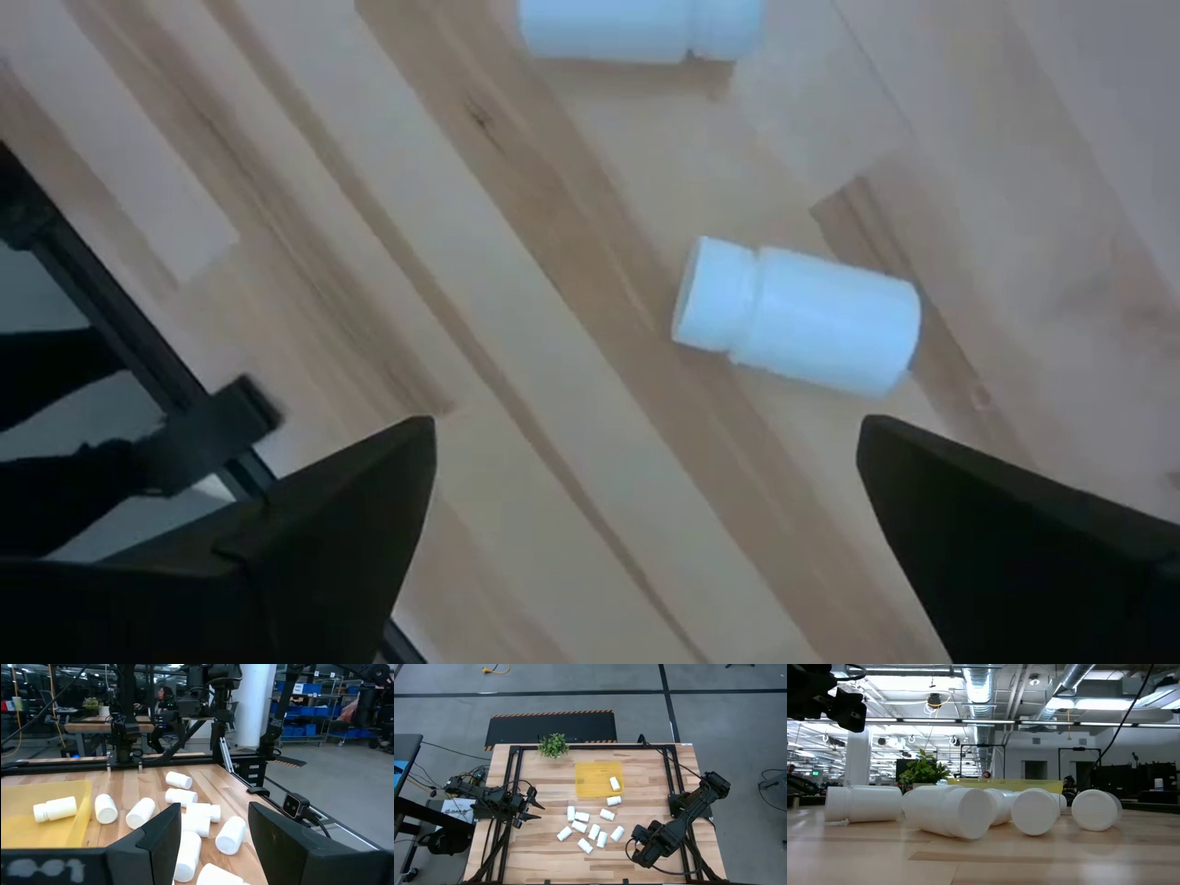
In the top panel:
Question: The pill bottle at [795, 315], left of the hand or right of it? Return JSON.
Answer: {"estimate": "right"}

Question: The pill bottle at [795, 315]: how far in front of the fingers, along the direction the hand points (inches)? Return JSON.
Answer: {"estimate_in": 3.0}

